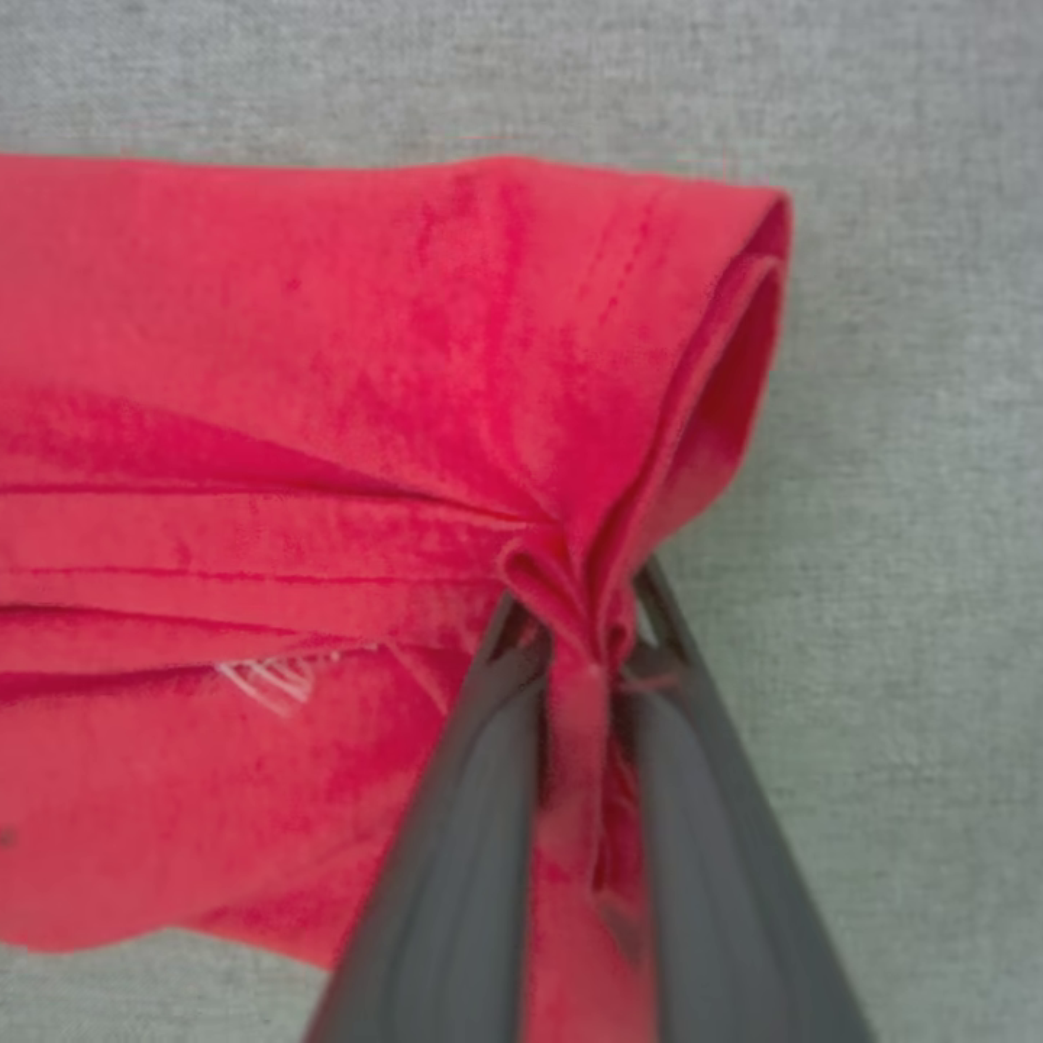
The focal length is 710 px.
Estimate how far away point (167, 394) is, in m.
0.112
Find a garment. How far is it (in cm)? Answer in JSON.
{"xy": [165, 509], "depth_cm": 11.5}
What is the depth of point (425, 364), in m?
0.108
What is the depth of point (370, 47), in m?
0.123
